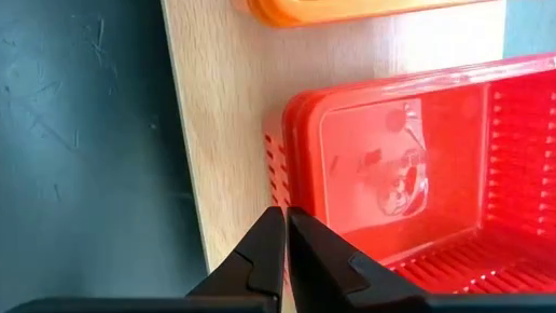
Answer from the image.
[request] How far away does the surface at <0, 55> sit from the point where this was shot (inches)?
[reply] about 9.2 inches
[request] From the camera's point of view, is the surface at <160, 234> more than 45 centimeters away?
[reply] no
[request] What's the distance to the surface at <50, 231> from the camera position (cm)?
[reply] about 26.4 centimeters
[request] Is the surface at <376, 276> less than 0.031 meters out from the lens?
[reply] no
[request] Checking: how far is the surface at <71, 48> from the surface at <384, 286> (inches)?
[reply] about 10.8 inches
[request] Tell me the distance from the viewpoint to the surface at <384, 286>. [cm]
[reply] about 6.1 centimeters
